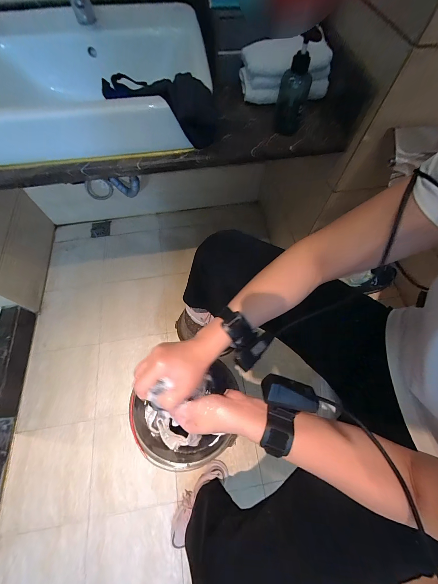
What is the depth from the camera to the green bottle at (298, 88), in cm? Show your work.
Edges: (316, 26), (285, 136)
Physical span across the line of sight ≈ 25.6 cm
Apparent span = √((316 - 285)² + (136 - 26)²) = 114 px
Focal length ≈ 230 px
Distance from the camera = focal length × physical span / apparent span = 230 × 25.6 / 114 = 51.6 cm
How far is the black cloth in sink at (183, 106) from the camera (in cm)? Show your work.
Edges: (102, 78), (214, 140)
Physical span across the line of sight ≈ 25.6 cm
Apparent span = √((214 - 102)² + (140 - 78)²) = 128 px
Distance from the camera = focal length × physical span / apparent span = 230 × 25.6 / 128 = 46.0 cm
